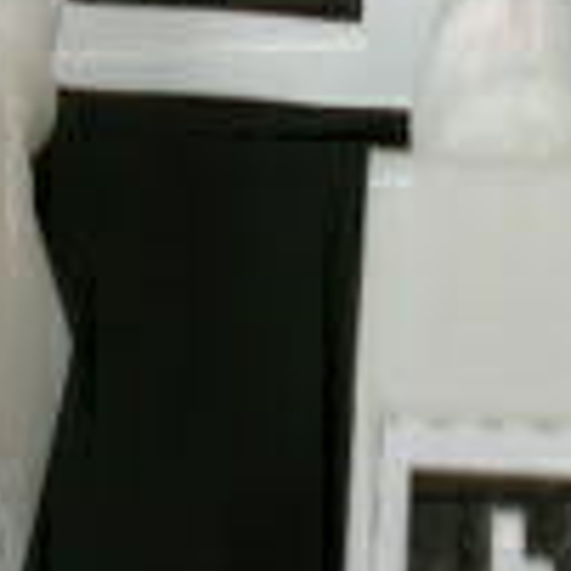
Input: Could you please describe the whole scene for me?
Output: A large, very dark area fills the middle of the view, with pale, rounded shapes along the left edge and at the upper right. A white strip runs across the top, and a plain light-grey surface sits on the right. At the lower right, a white border frames a dark area with a small white patch in it.
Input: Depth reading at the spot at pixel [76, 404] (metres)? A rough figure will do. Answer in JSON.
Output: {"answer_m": 0.12}
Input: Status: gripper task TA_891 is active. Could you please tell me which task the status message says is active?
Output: Task TA_891
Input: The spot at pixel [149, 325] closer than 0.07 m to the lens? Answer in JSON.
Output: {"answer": false}
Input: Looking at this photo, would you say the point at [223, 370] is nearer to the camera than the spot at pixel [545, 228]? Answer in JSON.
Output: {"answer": false}
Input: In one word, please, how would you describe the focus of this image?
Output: Blurry
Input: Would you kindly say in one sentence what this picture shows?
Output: It shows a blurry close-up of a dark surface surrounded by white and pale grey objects, some of them with white borders around dark areas.
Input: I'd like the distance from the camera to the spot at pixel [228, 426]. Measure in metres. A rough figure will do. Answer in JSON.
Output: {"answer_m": 0.12}
